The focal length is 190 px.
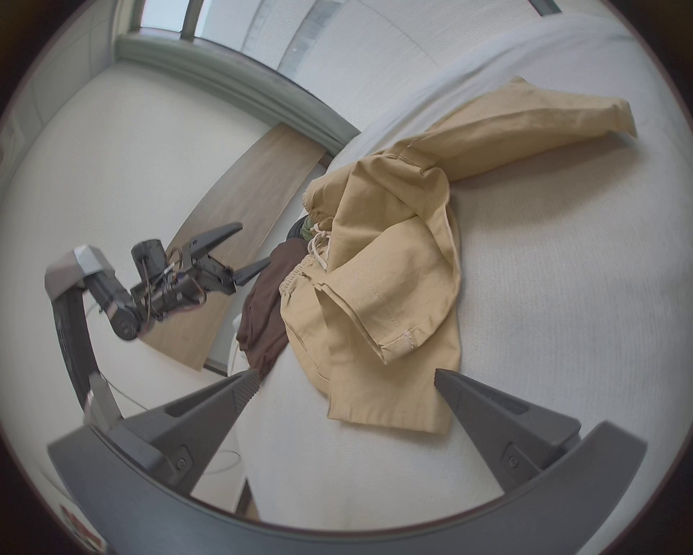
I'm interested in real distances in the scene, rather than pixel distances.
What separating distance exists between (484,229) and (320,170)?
1302 millimetres

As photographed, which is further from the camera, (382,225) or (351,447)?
(382,225)

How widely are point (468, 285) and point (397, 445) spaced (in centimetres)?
11.3

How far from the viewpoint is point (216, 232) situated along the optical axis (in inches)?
7.81

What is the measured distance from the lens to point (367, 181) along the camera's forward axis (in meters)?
0.169

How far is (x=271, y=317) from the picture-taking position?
36.2 cm

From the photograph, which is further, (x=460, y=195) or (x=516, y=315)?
(x=460, y=195)

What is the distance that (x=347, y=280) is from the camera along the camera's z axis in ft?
0.421

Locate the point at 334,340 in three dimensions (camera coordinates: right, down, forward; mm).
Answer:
(-11, 57, 169)

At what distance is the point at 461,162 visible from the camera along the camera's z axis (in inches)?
4.83

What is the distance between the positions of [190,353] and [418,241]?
0.943 meters

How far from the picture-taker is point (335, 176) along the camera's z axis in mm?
233

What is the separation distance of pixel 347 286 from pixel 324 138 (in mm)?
1323

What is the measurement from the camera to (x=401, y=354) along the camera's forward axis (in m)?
0.112

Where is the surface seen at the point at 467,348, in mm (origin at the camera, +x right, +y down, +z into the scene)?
(71, 41, 94)

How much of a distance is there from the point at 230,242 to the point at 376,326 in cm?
90.7

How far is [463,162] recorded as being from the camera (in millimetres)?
121

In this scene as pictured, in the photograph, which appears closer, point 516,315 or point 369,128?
point 516,315

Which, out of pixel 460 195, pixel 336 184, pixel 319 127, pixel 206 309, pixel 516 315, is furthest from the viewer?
pixel 319 127

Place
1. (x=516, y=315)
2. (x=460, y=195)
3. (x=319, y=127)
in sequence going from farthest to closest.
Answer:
(x=319, y=127), (x=460, y=195), (x=516, y=315)

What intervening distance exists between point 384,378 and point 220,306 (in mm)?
843

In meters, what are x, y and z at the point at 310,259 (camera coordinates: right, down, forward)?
(-0.067, -0.036, 0.349)

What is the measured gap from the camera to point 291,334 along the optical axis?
0.263 meters
